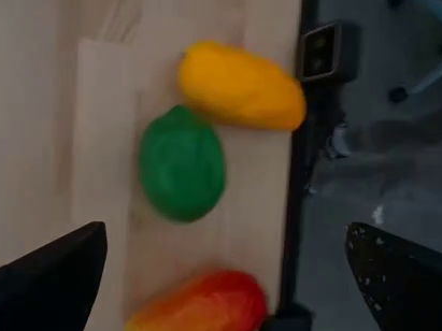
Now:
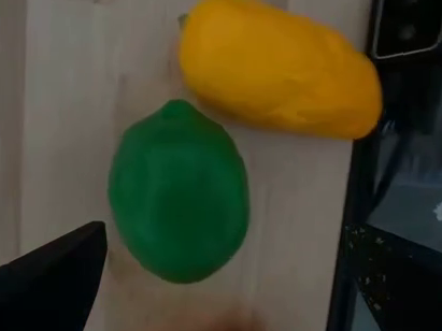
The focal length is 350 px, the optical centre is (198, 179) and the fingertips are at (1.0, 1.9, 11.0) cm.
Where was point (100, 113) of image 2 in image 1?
[124, 115]
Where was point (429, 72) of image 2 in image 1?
[332, 87]
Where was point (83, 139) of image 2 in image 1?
[114, 131]
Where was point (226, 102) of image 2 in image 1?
[211, 106]
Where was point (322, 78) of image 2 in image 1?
[268, 91]
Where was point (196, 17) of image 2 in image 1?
[190, 56]
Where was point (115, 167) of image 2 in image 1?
[143, 145]
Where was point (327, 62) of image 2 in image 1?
[270, 82]
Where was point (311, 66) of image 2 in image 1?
[261, 84]
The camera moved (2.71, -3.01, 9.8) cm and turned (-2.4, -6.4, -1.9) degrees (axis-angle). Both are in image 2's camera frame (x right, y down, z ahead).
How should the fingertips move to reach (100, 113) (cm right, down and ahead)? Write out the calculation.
Same point in image 1: (124, 115)
Lens distortion: small
With the camera's turn undone = (124, 115) rotated by (2.4, 6.4, 1.9) degrees = (166, 99)
Parallax in x = 166 − 100 = 66 px
Pixels from centre = 166 − 198 = -32 px
Depth = (focal length × move right − pixels from centre × move ahead) ÷ parallax = (350 × 2.71 − (-32) × 9.8) ÷ 66 = (948.5 − (-313.6)) ÷ 66 = 1262.1 ÷ 66 = 19.1 cm
Right of the camera = (x − centre x) × depth ÷ focal length = (100 − 198) × 19.1 ÷ 350 = -5.3 cm
Down from the camera = (y − centre y) × depth ÷ focal length = (113 − 179) × 19.1 ÷ 350 = -3.6 cm
From the fingertips = (right, down, depth) − fingertips = (-5.3, -3.6, 19.1) − (1.0, 1.9, 11.0) = (-6.3, -5.5, 8.1) cm
Between the fingers? no
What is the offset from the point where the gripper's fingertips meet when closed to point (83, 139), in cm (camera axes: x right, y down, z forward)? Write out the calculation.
Same point in image 1: (114, 131)
Lens distortion: small
With the camera's turn undone = (114, 131) rotated by (2.4, 6.4, 1.9) degrees = (156, 115)
Parallax in x = 156 − 83 = 73 px
Pixels from centre = 156 − 198 = -42 px
Depth = (focal length × move right − pixels from centre × move ahead) ÷ parallax = (350 × 2.71 − (-42) × 9.8) ÷ 73 = (948.5 − (-411.6)) ÷ 73 = 1360.1 ÷ 73 = 18.6 cm
Right of the camera = (x − centre x) × depth ÷ focal length = (83 − 198) × 18.6 ÷ 350 = -6.1 cm
Down from the camera = (y − centre y) × depth ÷ focal length = (139 − 179) × 18.6 ÷ 350 = -2.1 cm
From the fingertips = (right, down, depth) − fingertips = (-6.1, -2.1, 18.6) − (1.0, 1.9, 11.0) = (-7.1, -4.0, 7.6) cm
Between the fingers? no
